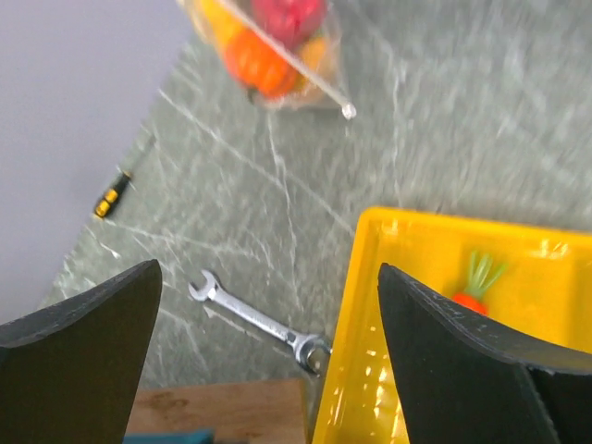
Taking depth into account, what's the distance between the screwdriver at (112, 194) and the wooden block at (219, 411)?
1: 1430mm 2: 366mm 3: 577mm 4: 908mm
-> 2
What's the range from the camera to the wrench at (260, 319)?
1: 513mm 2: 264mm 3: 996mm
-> 1
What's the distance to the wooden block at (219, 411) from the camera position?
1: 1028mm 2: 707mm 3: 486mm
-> 3
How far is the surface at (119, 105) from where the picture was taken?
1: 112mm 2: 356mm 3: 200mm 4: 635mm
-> 4
